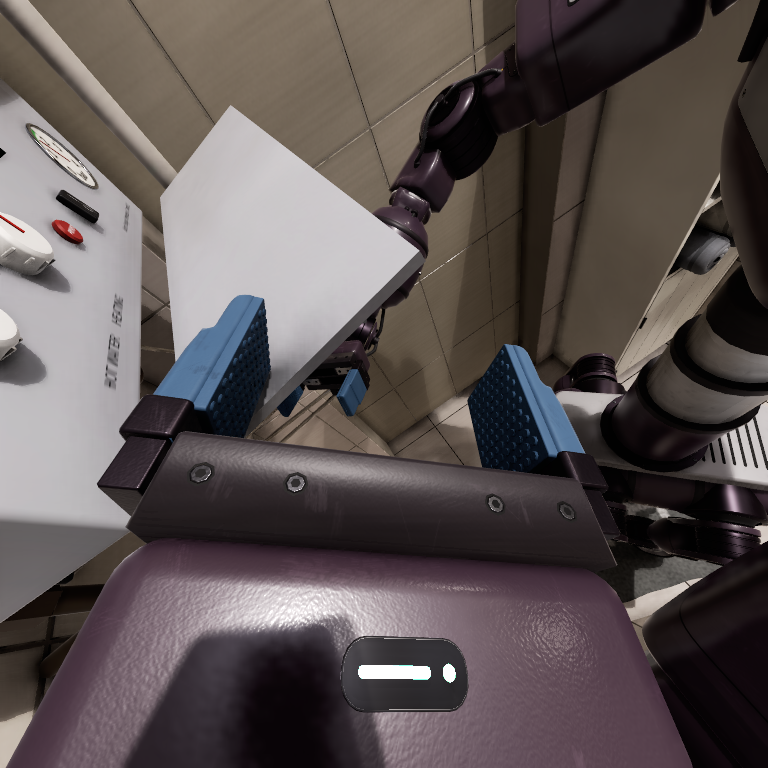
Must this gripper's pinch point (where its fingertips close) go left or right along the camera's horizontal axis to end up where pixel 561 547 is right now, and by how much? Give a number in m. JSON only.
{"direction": "right", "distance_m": 0.038}

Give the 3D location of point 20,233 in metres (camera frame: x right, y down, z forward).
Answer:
(-0.200, -0.083, 0.166)

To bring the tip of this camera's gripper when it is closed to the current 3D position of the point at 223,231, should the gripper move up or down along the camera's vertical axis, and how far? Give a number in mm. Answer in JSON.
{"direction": "up", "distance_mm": 105}

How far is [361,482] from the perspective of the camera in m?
0.06

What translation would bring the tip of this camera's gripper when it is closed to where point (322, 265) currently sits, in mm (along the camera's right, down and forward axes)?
(-29, -45, 15)

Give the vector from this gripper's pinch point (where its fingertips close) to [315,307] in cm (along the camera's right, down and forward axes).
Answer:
(-3.0, -2.3, 0.6)

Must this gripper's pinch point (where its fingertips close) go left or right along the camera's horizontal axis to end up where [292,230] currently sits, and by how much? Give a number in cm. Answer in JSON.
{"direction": "left", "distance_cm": 5.2}

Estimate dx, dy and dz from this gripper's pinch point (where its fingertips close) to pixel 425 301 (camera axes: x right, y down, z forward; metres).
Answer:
(0.140, -0.265, 0.881)

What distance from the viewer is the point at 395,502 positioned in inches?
2.44

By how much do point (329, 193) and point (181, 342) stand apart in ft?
0.44

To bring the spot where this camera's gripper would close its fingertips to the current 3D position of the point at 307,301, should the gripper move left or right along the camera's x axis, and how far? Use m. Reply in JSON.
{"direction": "left", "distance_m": 0.035}

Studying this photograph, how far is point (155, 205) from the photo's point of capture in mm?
535

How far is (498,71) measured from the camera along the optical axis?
39.6 centimetres

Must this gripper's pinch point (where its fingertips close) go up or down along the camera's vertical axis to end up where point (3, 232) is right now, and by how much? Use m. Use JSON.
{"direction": "up", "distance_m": 0.067}

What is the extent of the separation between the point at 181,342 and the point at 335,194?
0.14m

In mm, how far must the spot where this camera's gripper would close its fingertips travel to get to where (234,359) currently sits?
60

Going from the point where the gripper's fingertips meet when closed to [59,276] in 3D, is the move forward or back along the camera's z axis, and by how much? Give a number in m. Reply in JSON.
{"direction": "forward", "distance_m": 0.064}

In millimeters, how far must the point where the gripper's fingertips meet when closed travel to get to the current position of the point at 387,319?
878

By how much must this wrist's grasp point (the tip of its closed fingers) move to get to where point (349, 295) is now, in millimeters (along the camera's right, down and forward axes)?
(-13, -25, -4)

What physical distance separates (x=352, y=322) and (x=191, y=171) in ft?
1.27
